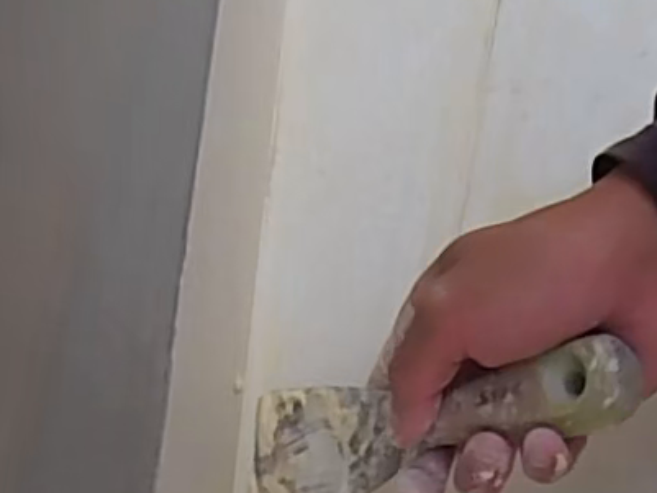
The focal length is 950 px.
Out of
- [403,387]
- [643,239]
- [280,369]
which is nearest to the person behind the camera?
[643,239]

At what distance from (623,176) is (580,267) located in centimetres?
3.2

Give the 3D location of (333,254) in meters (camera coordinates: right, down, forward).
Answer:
(0.003, 0.004, 0.477)

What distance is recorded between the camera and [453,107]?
498 mm

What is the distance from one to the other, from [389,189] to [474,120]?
0.196ft

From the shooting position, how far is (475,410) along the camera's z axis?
323mm

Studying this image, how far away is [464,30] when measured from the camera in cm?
51.4

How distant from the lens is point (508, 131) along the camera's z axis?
49.2cm

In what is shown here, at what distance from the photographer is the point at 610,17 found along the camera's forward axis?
512 millimetres

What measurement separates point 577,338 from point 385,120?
0.740 feet

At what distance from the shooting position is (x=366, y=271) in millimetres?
475

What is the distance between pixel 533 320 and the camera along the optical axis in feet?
0.97

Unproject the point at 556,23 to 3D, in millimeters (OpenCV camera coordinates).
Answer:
(125, -122, 514)

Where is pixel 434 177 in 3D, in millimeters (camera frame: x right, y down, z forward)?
(55, -35, 486)

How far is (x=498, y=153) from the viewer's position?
488 mm

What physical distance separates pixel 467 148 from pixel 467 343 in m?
0.20

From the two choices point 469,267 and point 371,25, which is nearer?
point 469,267

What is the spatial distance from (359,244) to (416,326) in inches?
6.68

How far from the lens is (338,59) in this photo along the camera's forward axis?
1.657 feet

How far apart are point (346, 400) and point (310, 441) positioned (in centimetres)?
2.8

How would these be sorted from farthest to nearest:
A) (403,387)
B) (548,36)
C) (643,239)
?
(548,36)
(403,387)
(643,239)

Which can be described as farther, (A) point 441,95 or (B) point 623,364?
(A) point 441,95

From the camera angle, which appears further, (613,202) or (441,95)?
(441,95)
